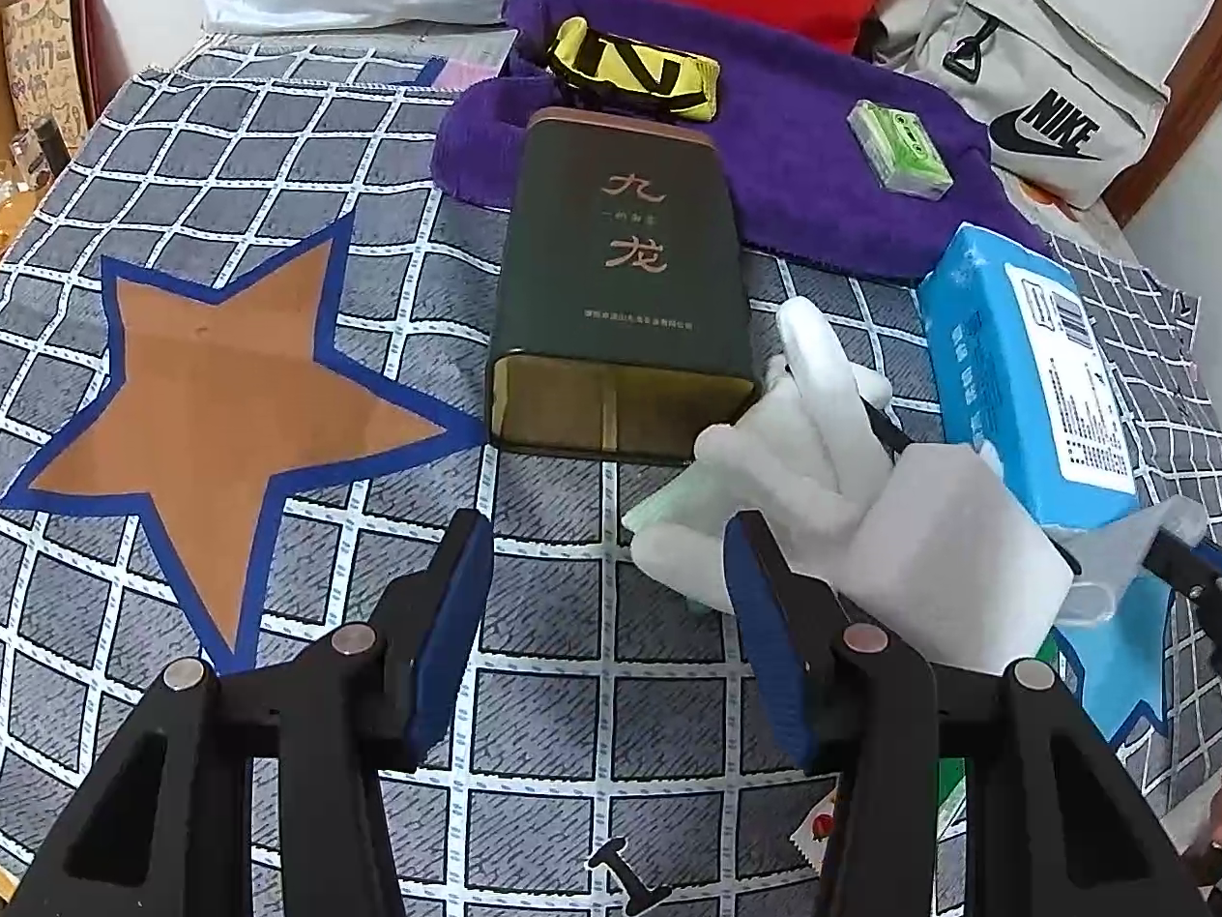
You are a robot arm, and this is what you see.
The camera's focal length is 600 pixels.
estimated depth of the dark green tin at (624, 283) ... 0.171 meters
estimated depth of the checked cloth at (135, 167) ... 0.232 meters
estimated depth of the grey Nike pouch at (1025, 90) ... 0.357 meters
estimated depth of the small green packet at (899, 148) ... 0.330 meters
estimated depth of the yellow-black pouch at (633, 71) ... 0.321 meters
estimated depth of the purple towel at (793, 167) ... 0.322 meters
